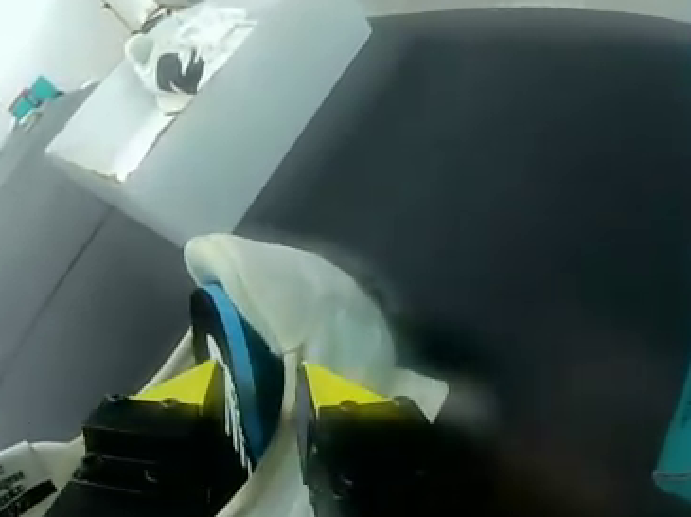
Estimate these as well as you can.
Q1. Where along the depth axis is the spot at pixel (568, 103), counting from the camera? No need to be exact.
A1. About 22 cm.

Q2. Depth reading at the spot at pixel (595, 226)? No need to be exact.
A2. About 18 cm.

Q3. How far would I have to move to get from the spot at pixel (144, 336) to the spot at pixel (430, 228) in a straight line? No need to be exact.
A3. About 23 cm.

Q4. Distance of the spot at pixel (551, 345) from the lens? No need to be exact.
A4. About 17 cm.

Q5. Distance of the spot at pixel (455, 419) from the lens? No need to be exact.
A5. About 17 cm.

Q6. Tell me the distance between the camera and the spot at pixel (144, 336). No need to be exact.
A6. About 29 cm.

